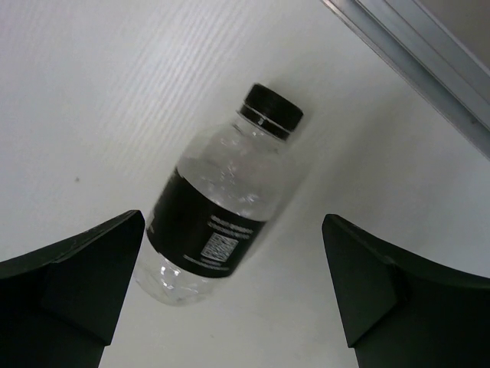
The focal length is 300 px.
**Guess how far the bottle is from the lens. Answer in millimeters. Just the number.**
154

